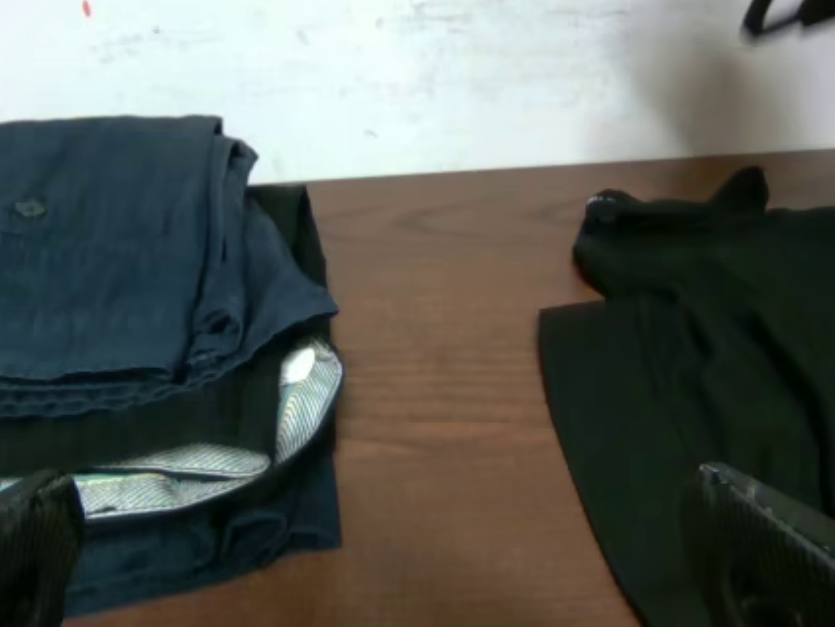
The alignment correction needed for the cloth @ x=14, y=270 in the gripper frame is 17.1cm to the left and 5.6cm down.
